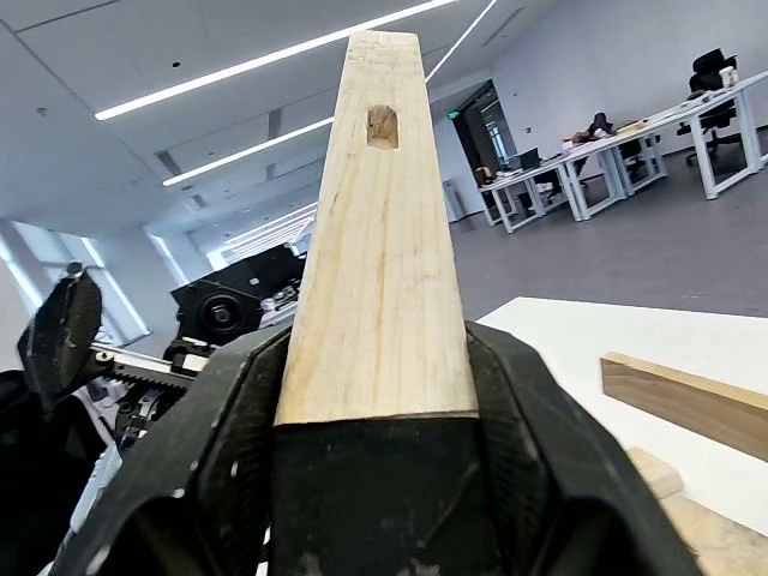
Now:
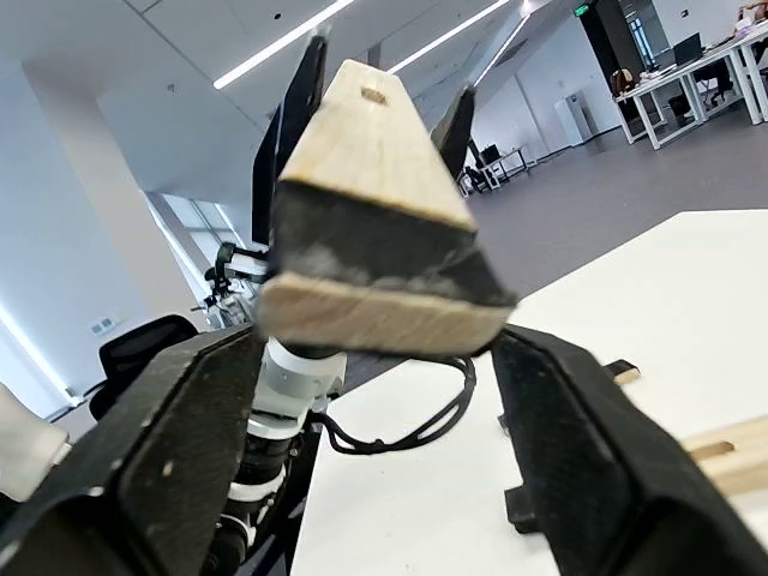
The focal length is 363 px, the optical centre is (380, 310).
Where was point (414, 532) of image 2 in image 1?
out of view
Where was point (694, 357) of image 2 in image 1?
hidden
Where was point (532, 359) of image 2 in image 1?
on the gripper
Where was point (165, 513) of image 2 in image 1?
on the gripper
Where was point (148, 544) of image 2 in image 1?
on the gripper
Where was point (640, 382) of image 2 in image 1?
hidden
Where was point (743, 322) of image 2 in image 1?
hidden
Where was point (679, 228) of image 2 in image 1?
[515, 309]
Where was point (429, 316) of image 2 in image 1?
moved
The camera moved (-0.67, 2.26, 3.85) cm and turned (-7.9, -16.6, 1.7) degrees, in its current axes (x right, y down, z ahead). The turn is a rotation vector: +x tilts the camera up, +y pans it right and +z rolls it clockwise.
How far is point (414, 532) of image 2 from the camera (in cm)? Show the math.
In image 1: out of view, so can't triangulate
Depth by eye ≈ 33.3 cm
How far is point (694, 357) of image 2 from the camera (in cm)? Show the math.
In image 1: hidden, so can't triangulate
Depth by eye ≈ 33.1 cm
